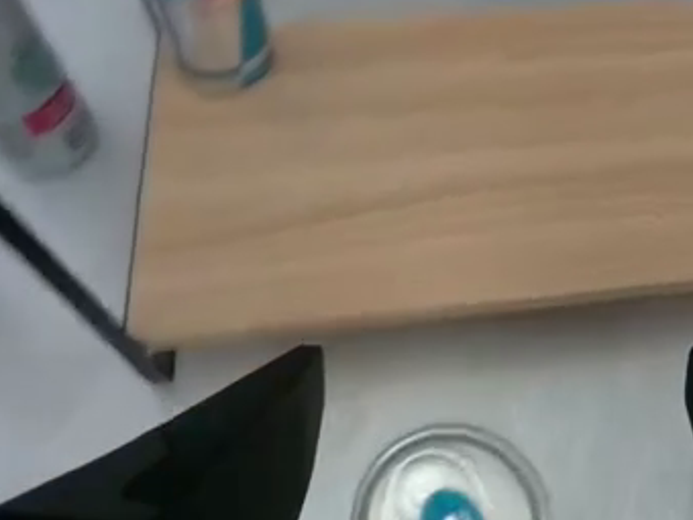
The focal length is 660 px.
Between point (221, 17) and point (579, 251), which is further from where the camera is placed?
point (221, 17)

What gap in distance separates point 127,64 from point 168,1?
146 mm

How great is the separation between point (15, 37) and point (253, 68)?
0.110 meters

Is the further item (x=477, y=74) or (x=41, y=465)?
(x=477, y=74)

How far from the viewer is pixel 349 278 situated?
297 mm

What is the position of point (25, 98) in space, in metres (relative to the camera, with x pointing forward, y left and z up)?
(0.360, 0.161, 0.082)

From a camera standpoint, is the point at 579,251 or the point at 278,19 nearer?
the point at 579,251

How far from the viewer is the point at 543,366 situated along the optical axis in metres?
0.322

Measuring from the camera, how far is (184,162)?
339mm

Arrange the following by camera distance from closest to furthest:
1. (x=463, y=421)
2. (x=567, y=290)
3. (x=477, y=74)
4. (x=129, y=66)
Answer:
1. (x=567, y=290)
2. (x=463, y=421)
3. (x=477, y=74)
4. (x=129, y=66)

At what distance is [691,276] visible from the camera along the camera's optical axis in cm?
28.4

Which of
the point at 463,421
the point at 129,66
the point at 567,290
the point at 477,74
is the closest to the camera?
the point at 567,290

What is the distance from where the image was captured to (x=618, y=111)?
33.9cm

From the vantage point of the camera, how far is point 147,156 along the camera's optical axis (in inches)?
13.49

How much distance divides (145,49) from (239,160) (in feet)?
0.551

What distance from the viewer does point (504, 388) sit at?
319 mm

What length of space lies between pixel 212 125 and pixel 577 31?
214mm

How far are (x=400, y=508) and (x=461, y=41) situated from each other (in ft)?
0.821

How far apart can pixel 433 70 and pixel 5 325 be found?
25.8 cm

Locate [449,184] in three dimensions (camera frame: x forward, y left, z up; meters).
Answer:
(0.319, -0.051, 0.037)

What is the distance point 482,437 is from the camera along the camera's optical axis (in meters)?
0.306

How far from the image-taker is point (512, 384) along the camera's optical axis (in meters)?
0.319

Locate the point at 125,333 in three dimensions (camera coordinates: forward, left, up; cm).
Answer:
(28.8, 9.0, -3.0)
